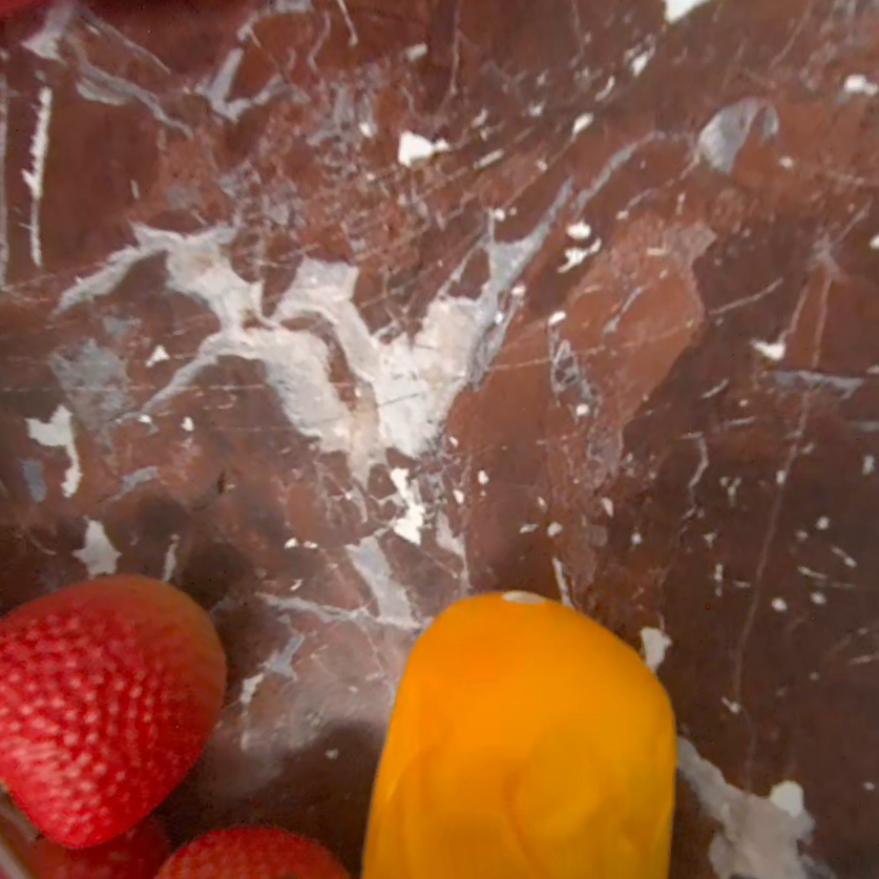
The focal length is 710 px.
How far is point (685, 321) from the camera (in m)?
0.114
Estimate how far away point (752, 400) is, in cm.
11.2
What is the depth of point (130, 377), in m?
0.138
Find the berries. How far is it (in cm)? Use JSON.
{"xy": [83, 702], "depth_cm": 10.5}
